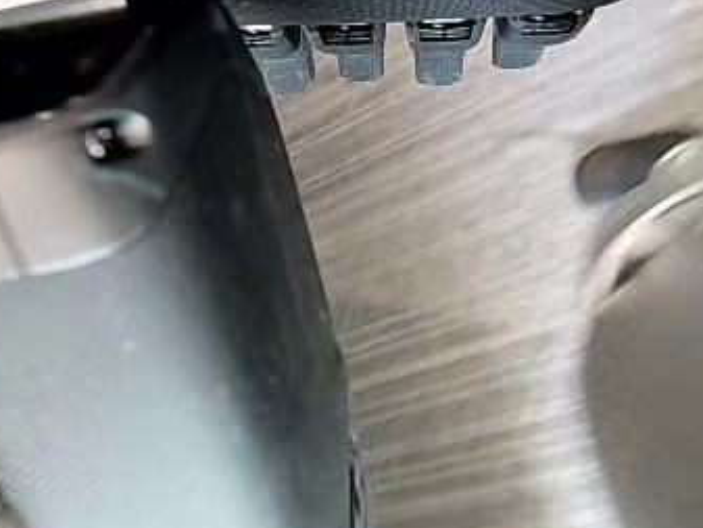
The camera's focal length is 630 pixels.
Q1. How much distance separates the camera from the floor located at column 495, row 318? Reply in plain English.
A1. By my estimate, the floor located at column 495, row 318 is 618 millimeters from the camera.

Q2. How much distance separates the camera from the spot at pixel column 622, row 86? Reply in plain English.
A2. By my estimate, the spot at pixel column 622, row 86 is 514 millimeters from the camera.

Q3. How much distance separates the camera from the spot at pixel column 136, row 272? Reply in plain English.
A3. By my estimate, the spot at pixel column 136, row 272 is 45 millimeters from the camera.

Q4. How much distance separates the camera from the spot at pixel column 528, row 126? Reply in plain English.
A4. By my estimate, the spot at pixel column 528, row 126 is 554 millimeters from the camera.

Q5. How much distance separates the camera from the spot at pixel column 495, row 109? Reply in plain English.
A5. By my estimate, the spot at pixel column 495, row 109 is 561 millimeters from the camera.

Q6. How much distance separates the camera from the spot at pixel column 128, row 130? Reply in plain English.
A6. By my estimate, the spot at pixel column 128, row 130 is 44 millimeters from the camera.

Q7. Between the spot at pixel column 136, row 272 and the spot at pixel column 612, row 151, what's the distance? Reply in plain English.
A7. The Euclidean distance from the spot at pixel column 136, row 272 to the spot at pixel column 612, row 151 measures 552 millimeters.

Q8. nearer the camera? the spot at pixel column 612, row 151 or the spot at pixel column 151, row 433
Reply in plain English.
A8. In the comparison between the spot at pixel column 612, row 151 and the spot at pixel column 151, row 433, the closer to the camera is the spot at pixel column 151, row 433.

